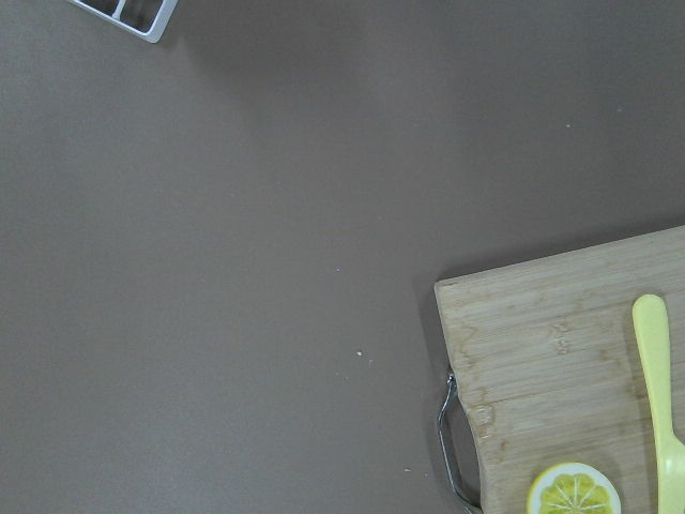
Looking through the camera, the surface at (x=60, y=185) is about 33.6 centimetres away.
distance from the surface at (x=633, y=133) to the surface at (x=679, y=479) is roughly 22.6 centimetres
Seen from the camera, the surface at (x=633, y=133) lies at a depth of 32.7 centimetres.
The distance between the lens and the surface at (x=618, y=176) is 32.9 centimetres.
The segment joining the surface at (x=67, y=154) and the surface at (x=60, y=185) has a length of 2.2 centimetres.
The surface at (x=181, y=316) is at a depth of 34.0 centimetres.
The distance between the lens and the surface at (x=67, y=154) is 33.4 centimetres.
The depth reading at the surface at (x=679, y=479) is 31.7 centimetres.
